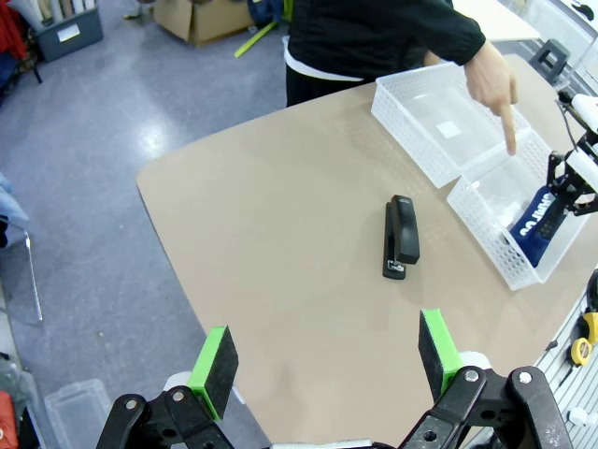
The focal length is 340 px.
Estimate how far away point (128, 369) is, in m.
1.11
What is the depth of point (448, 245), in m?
0.49
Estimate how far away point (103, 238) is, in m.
1.33
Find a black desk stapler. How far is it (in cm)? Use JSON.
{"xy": [402, 238], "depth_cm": 42.4}
